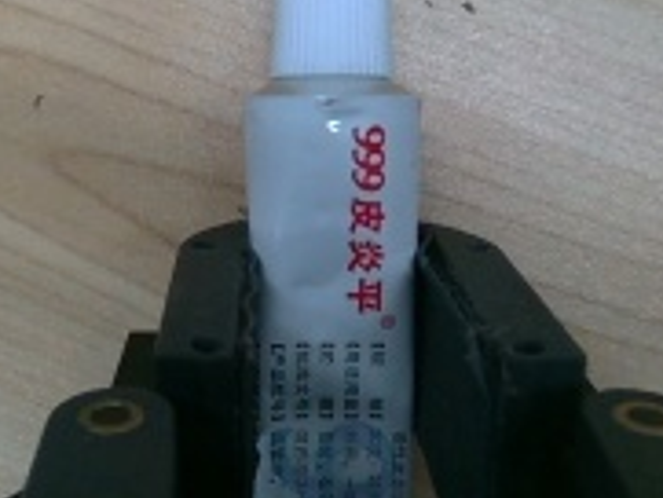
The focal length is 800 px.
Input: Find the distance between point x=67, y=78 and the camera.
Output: 11.1 centimetres
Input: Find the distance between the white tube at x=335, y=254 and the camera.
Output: 8.4 centimetres
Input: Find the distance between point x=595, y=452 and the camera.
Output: 6.9 centimetres
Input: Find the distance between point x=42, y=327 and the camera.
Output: 11.5 centimetres
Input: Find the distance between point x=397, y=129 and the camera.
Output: 8.2 centimetres
